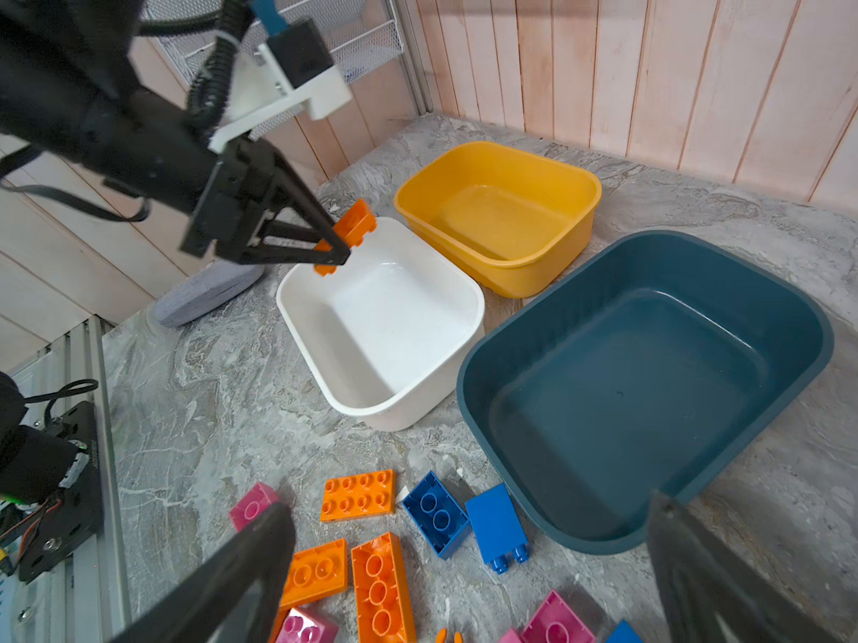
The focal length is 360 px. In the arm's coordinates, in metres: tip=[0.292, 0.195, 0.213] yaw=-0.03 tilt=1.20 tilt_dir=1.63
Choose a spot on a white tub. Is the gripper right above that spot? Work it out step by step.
White tub: pixel (386, 328)
Going straight down, the gripper lands at: (532, 600)
Error right in the picture: about -0.136 m
Error up in the picture: about 0.243 m
Picture right, in the arm's axes = (cos(yaw), sin(yaw)) = (cos(-0.03), sin(-0.03)) = (1.000, -0.030)
Picture up, in the arm's axes = (-sin(yaw), cos(yaw)) = (0.030, 1.000)
Move = error right * picture right + error up * picture up = -0.136 * (1.000, -0.030) + 0.243 * (0.030, 1.000) = (-0.129, 0.247) m
Goal = tip + move = (0.292, 0.195) + (-0.129, 0.247) = (0.163, 0.442) m
Length of the move = sqrt((-0.129)^2 + 0.247^2) = 0.279 m
Lined up (within 0.02 m)? 0.279 >= 0.02, so no
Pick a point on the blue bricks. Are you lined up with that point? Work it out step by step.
Blue bricks: pixel (437, 515)
Going straight down, the gripper lands at: (532, 600)
Error right in the picture: about -0.063 m
Error up in the picture: about 0.049 m
Picture right, in the arm's axes = (cos(yaw), sin(yaw)) = (cos(-0.03), sin(-0.03)) = (1.000, -0.030)
Picture up, in the arm's axes = (-sin(yaw), cos(yaw)) = (0.030, 1.000)
Move = error right * picture right + error up * picture up = -0.063 * (1.000, -0.030) + 0.049 * (0.030, 1.000) = (-0.062, 0.051) m
Goal = tip + move = (0.292, 0.195) + (-0.062, 0.051) = (0.230, 0.246) m
Length of the move = sqrt((-0.062)^2 + 0.051^2) = 0.080 m
Lined up (within 0.02 m)? 0.080 >= 0.02, so no
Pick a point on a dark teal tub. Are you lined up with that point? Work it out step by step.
Dark teal tub: pixel (643, 390)
Going straight down, the gripper lands at: (532, 600)
Error right in the picture: about 0.111 m
Error up in the picture: about 0.129 m
Picture right, in the arm's axes = (cos(yaw), sin(yaw)) = (cos(-0.03), sin(-0.03)) = (1.000, -0.030)
Picture up, in the arm's axes = (-sin(yaw), cos(yaw)) = (0.030, 1.000)
Move = error right * picture right + error up * picture up = 0.111 * (1.000, -0.030) + 0.129 * (0.030, 1.000) = (0.115, 0.126) m
Goal = tip + move = (0.292, 0.195) + (0.115, 0.126) = (0.407, 0.321) m
Length of the move = sqrt(0.115^2 + 0.126^2) = 0.171 m
Lined up (within 0.02 m)? 0.171 >= 0.02, so no
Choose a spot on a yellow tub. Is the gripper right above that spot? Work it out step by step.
Yellow tub: pixel (498, 223)
Going straight down, the gripper lands at: (532, 600)
Error right in the picture: about 0.007 m (measured in the arm's xy plane; from this camera angle, the point appears left of the landing spot)
Error up in the picture: about 0.378 m
Picture right, in the arm's axes = (cos(yaw), sin(yaw)) = (cos(-0.03), sin(-0.03)) = (1.000, -0.030)
Picture up, in the arm's axes = (-sin(yaw), cos(yaw)) = (0.030, 1.000)
Move = error right * picture right + error up * picture up = 0.007 * (1.000, -0.030) + 0.378 * (0.030, 1.000) = (0.018, 0.378) m
Goal = tip + move = (0.292, 0.195) + (0.018, 0.378) = (0.310, 0.573) m
Length of the move = sqrt(0.018^2 + 0.378^2) = 0.378 m
Lined up (within 0.02 m)? 0.378 >= 0.02, so no
